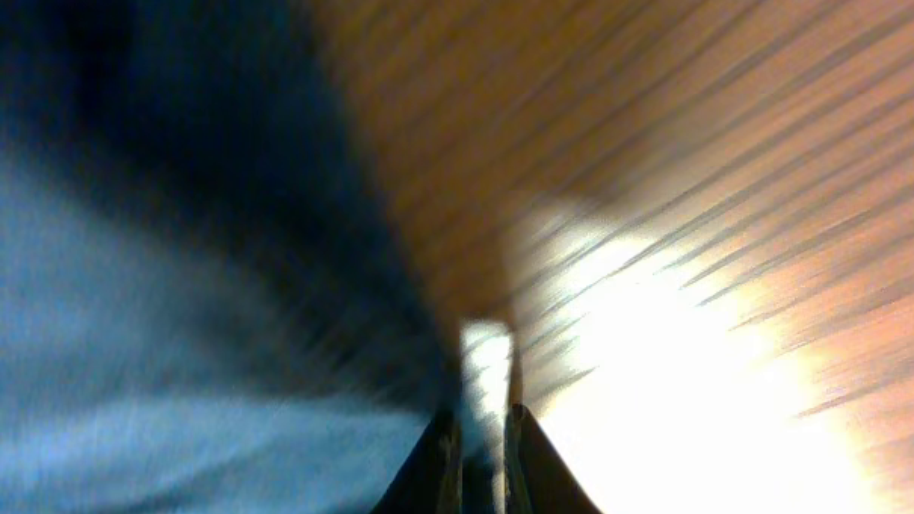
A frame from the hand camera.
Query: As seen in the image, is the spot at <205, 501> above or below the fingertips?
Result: In the image, the spot at <205, 501> is below the fingertips.
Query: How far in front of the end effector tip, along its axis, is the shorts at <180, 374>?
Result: Estimated 0.005 m.
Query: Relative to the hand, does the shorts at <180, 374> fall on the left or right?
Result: Easy: left.
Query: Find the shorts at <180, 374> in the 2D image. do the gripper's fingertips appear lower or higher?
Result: In the 2D image, the gripper's fingertips appear lower than the shorts at <180, 374>.
